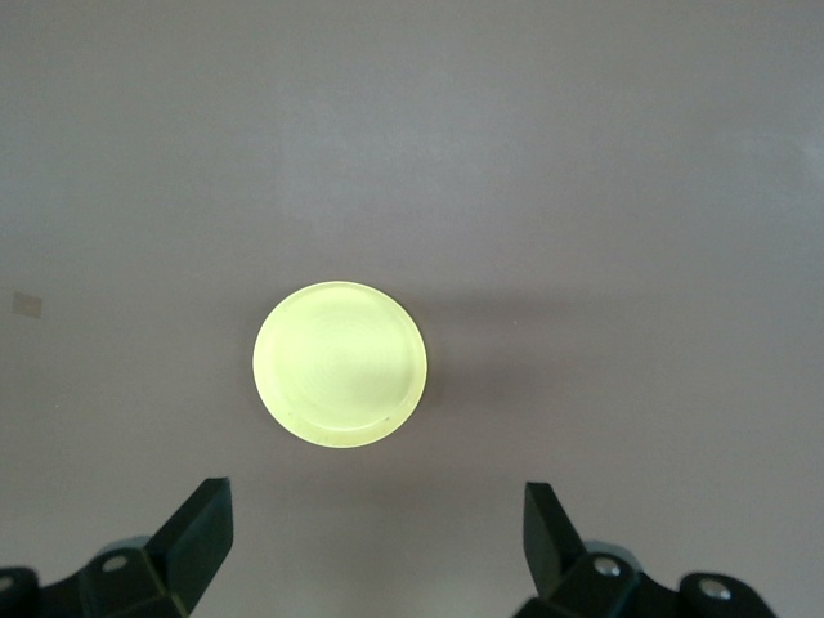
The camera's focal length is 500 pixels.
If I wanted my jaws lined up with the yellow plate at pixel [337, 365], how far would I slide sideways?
Left by 0.071 meters
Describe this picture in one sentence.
A pale yellow-green round object that looks like a plate or lid sits on a plain grey surface, with two black gripper fingers at the bottom of the view.
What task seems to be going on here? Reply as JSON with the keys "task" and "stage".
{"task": "possibly picking up the item on the surface", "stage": "gripper open, nothing held yet"}
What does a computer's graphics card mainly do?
It processes and produces the images shown on the screen.
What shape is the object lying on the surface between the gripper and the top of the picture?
It is round.
